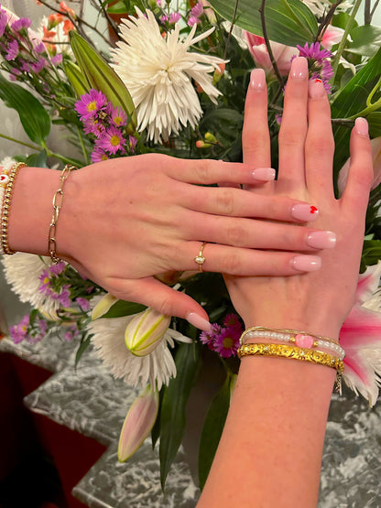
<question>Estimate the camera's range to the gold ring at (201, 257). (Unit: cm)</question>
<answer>Approximately 41.9 centimetres.</answer>
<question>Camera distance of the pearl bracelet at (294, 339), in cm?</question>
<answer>Approximately 39.0 centimetres.</answer>
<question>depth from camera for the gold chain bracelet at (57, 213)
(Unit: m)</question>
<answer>Approximately 0.447 metres.</answer>
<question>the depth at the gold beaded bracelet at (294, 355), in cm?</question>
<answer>Approximately 38.6 centimetres.</answer>
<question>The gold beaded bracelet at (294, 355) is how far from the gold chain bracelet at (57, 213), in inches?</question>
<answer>Approximately 7.0 inches.</answer>
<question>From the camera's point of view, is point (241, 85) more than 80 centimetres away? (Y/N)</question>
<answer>N.</answer>
